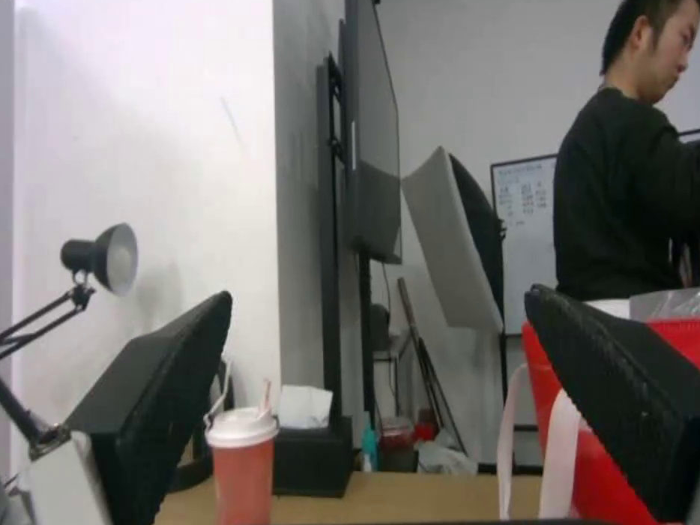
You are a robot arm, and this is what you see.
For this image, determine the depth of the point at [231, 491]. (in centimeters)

44.4 centimeters

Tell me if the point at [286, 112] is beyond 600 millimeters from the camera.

yes

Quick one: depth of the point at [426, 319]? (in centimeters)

336.2 centimeters

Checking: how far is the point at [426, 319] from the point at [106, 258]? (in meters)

2.911 meters

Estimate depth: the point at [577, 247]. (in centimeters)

106.0 centimeters

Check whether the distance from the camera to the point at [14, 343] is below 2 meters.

yes

